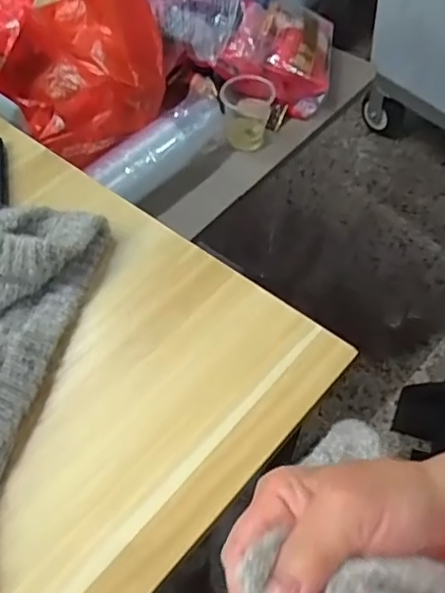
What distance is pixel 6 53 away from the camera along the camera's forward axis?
68.2 cm

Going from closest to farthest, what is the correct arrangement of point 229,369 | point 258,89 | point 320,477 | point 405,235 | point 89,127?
point 320,477 < point 229,369 < point 89,127 < point 258,89 < point 405,235

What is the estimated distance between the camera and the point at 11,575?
0.34m

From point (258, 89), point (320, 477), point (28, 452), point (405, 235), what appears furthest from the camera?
point (405, 235)

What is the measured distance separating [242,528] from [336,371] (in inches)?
7.23

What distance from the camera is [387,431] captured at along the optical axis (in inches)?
44.39

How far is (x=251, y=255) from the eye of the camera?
1.37 m

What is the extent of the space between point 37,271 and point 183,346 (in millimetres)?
121

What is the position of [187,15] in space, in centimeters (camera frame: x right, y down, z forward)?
(-4.7, -36.5, 79.9)

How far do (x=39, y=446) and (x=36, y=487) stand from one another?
0.03 m

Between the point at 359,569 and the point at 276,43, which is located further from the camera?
the point at 276,43

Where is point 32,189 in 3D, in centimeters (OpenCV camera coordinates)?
(-17.4, -9.8, 54.0)

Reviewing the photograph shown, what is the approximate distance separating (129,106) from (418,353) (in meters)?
0.78

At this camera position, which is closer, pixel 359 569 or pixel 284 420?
pixel 359 569

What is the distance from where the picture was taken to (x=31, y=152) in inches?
21.59

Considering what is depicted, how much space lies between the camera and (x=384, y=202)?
4.739 ft

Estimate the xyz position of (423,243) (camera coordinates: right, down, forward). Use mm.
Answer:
(449, -116, 1381)

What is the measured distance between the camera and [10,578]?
33.8cm

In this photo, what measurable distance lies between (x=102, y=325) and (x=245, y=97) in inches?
18.70

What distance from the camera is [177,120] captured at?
2.399 feet

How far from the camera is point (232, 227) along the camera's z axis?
4.476 ft

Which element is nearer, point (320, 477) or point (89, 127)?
point (320, 477)

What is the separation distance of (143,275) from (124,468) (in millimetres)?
155
